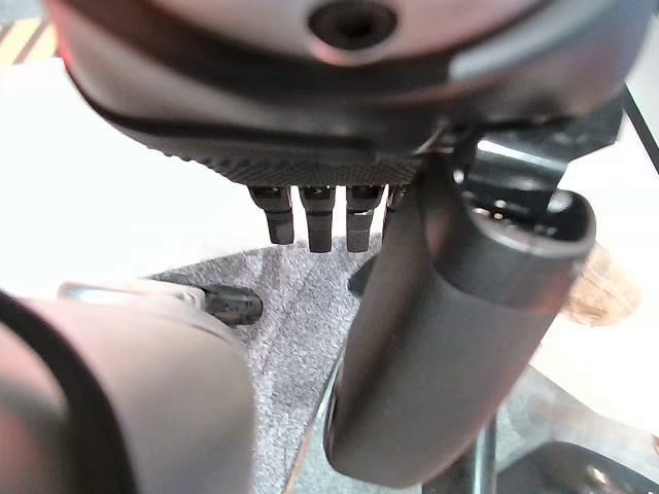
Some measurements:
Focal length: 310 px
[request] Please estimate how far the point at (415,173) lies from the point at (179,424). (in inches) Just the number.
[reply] 5.2
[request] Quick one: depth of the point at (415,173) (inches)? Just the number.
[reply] 2.6
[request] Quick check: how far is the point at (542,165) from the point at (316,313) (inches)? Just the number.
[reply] 23.8
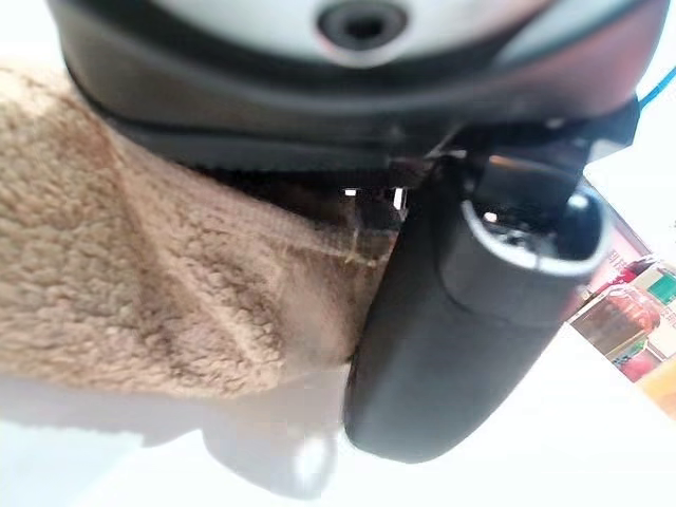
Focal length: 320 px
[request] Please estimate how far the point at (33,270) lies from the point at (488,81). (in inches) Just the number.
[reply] 3.7
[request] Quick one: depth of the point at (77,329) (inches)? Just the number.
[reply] 2.9
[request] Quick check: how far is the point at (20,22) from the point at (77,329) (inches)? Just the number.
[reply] 5.9
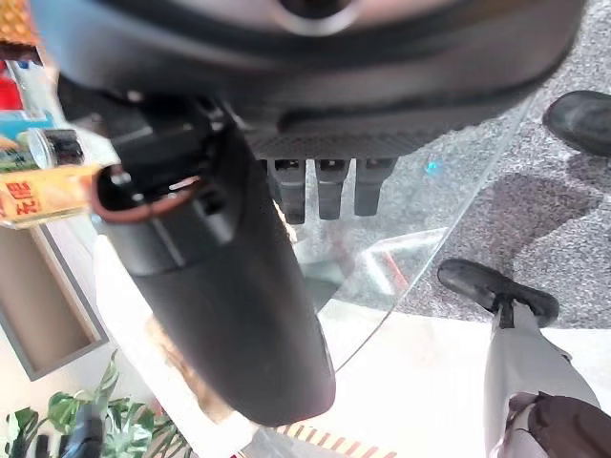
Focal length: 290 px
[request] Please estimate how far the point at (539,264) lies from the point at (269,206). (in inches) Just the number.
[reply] 24.9
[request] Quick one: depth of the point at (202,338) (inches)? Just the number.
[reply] 2.5
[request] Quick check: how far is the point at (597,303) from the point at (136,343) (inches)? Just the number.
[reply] 30.6
